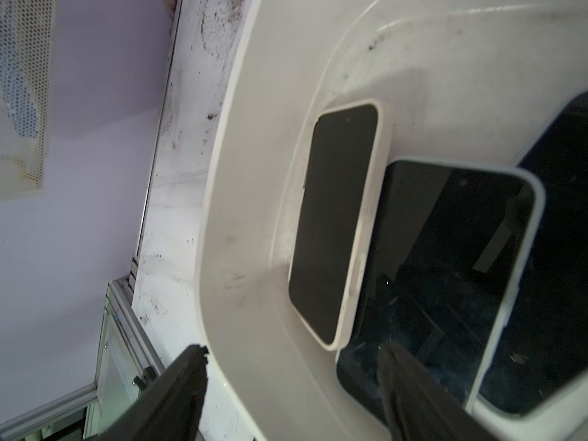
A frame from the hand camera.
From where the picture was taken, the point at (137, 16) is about 37.3 centimetres away.
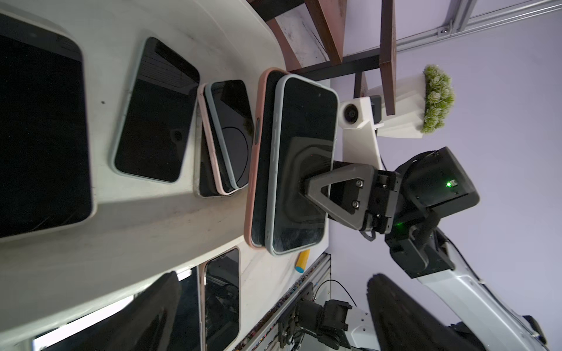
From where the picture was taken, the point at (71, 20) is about 17.2 centimetres away.
